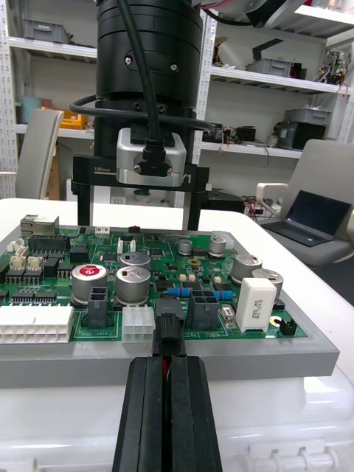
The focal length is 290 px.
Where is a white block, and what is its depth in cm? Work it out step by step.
Pixel: (251, 302)
Edges: (249, 330), (261, 278)
Span in the image = √((261 - 249)² + (330 - 278)²) = 53 px
Physical span ≈ 2.6 cm
Depth = focal length · physical span / span in the image = 290 · 2.6 / 53 = 14.2 cm
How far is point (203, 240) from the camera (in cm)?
25.4
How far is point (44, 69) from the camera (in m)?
2.525
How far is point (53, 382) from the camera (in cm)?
12.2
